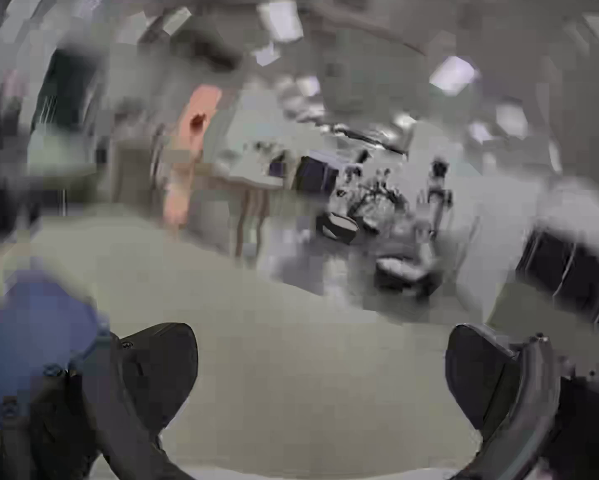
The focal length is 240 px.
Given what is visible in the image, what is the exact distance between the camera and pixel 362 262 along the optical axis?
3.031m

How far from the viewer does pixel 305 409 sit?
0.466 meters

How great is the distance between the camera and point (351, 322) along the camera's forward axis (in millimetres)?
865

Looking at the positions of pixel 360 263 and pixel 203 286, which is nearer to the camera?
pixel 203 286

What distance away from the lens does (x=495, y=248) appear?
6.892ft

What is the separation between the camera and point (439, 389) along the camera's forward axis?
0.507 m

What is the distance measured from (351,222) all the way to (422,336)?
124.12 inches

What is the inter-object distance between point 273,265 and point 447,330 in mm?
1979

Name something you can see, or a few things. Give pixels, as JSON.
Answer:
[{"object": "blue cloth", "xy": [31, 320]}]

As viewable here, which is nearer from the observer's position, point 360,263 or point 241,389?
point 241,389

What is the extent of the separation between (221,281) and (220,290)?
3.31 inches

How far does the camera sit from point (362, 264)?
296.4 cm

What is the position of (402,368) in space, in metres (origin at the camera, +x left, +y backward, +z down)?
(-0.300, -0.612, 0.402)

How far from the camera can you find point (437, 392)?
49.8cm

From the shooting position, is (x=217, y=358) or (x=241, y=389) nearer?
(x=241, y=389)

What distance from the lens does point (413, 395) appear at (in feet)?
1.646

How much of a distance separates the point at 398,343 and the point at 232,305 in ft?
2.026

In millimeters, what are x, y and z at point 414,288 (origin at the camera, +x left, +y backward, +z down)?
(-1189, -2264, 529)
